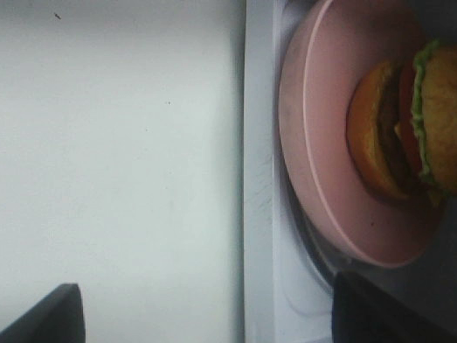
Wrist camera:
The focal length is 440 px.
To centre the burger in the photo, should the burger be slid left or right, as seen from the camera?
left
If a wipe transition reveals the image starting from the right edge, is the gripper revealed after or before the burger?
after
